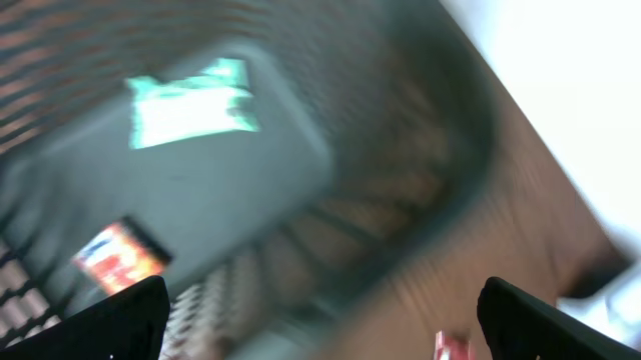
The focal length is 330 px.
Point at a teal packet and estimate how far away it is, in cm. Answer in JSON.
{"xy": [190, 100], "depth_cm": 38.0}
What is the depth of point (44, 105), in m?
0.310
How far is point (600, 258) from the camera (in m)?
0.530
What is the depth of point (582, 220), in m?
0.528
